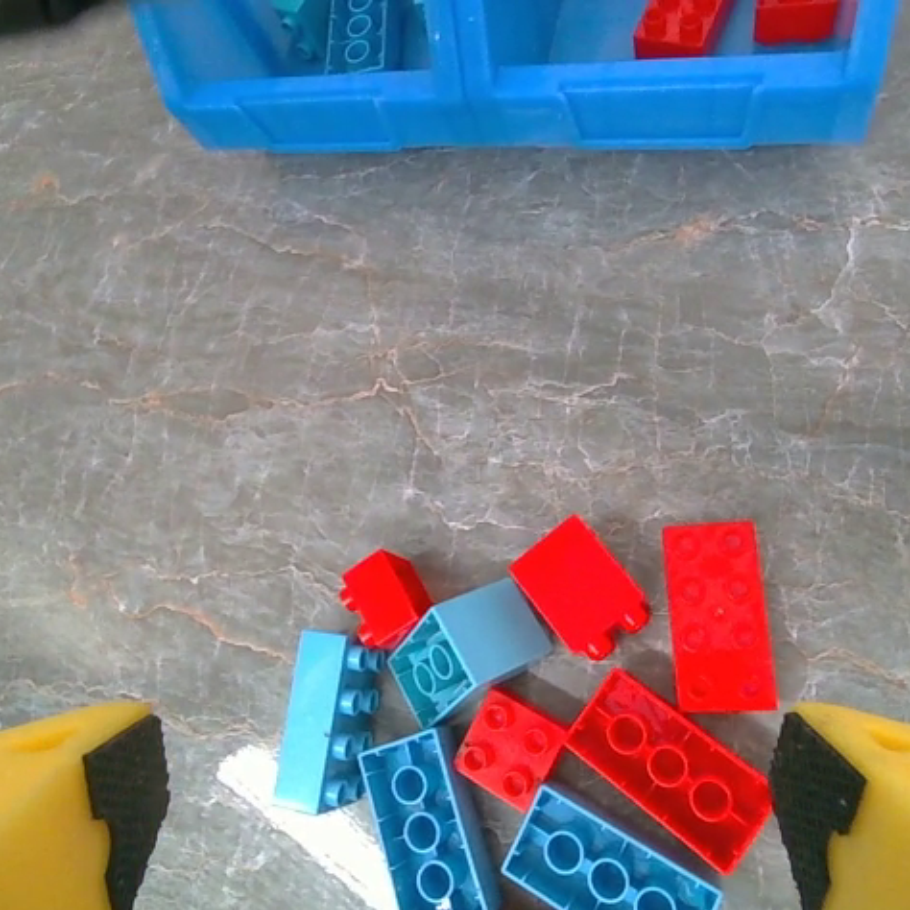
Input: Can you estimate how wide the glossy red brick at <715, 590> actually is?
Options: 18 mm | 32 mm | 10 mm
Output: 32 mm
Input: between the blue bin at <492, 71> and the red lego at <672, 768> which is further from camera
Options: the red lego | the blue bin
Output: the blue bin
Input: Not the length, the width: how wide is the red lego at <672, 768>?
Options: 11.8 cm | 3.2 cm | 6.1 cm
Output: 3.2 cm
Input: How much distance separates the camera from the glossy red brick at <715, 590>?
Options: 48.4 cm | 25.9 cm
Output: 25.9 cm
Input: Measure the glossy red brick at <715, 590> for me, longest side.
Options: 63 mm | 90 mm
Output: 63 mm
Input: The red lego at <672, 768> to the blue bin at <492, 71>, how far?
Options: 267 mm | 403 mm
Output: 267 mm
